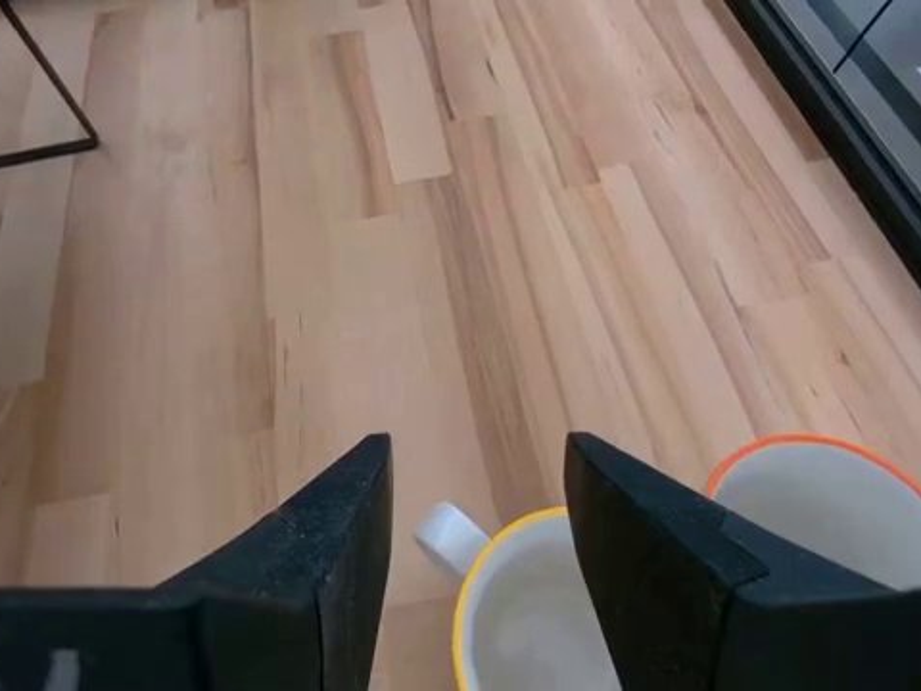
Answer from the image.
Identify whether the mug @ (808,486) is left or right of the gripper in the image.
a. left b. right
b

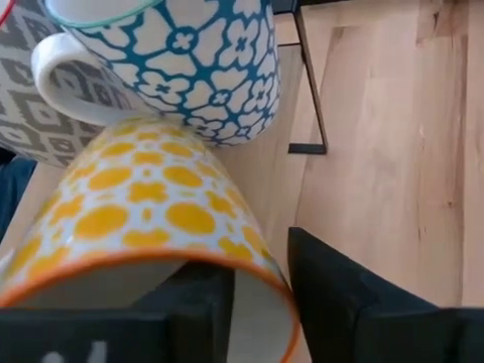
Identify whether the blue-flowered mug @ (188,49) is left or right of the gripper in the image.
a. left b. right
a

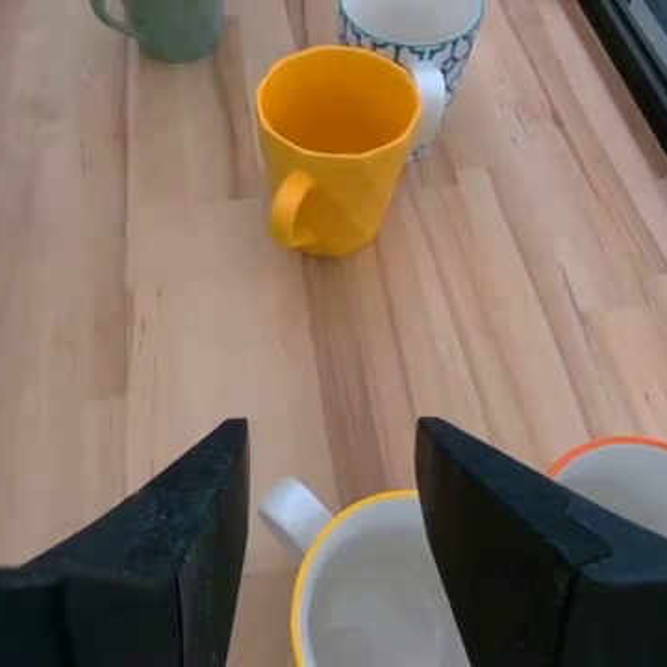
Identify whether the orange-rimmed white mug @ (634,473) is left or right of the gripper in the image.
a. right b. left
a

